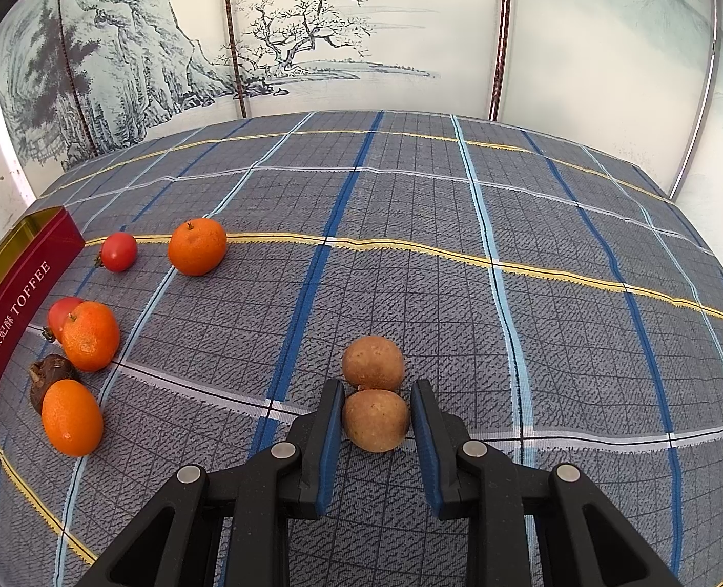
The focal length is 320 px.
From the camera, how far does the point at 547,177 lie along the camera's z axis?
26.6 centimetres

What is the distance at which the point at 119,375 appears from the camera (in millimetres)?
135

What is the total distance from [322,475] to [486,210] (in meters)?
0.211

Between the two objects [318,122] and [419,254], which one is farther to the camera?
[318,122]

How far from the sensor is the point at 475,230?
7.92 inches

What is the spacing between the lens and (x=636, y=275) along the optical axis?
0.170 meters

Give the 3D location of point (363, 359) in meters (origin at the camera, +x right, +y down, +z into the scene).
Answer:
(0.001, 0.025, 0.117)

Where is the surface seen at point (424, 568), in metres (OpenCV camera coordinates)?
(0.021, 0.096, 0.078)

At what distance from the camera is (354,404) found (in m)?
0.106

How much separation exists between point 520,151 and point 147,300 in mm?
394

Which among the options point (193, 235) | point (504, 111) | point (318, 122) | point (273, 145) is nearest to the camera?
point (193, 235)

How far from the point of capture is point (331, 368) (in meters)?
0.136

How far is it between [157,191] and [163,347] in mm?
227

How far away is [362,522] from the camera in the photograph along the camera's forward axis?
9.2cm

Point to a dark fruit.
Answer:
[49,375]

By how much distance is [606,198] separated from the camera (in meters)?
0.248

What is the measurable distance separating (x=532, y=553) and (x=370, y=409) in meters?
0.090

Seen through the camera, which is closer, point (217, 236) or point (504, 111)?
point (217, 236)
